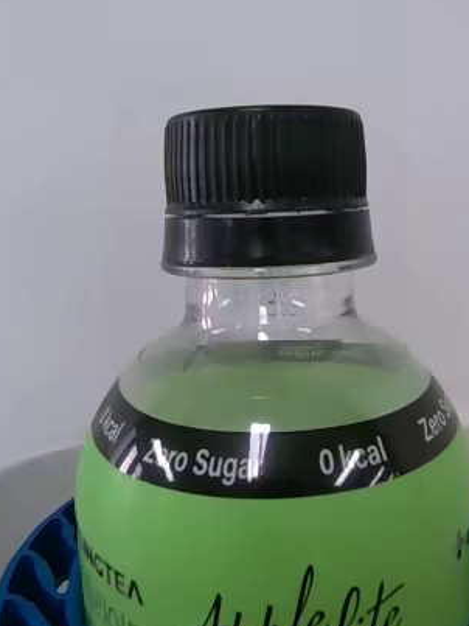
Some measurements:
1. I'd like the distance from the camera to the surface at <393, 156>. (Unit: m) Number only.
0.319
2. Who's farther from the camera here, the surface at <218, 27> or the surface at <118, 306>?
surface at <118, 306>
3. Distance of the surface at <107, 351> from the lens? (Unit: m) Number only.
0.415
